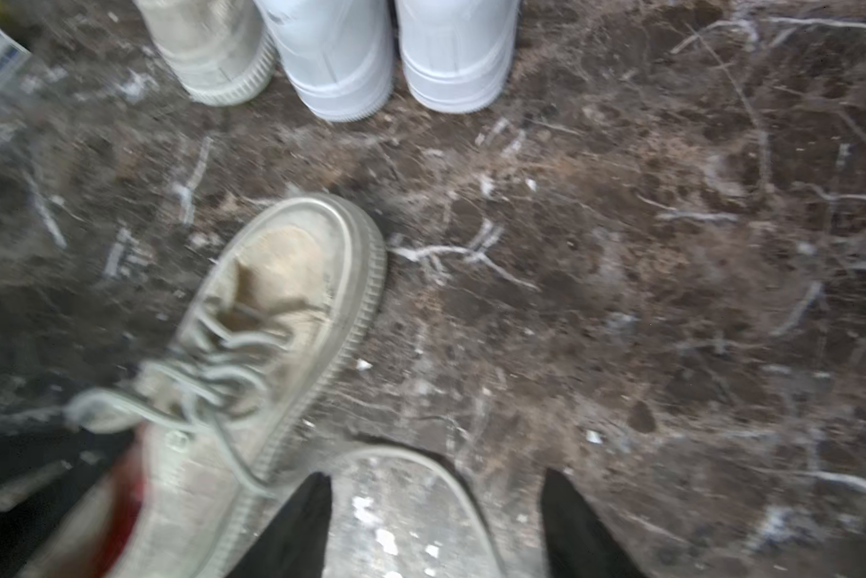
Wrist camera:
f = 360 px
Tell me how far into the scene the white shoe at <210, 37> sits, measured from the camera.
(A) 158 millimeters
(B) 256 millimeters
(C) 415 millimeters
(B)
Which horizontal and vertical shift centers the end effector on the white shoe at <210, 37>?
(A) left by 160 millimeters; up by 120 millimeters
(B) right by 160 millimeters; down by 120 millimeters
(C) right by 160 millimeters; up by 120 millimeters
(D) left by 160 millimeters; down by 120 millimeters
(A)
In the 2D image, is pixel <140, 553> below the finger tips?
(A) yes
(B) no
(A)
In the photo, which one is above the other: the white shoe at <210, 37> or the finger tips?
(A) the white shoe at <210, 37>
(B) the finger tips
(A)
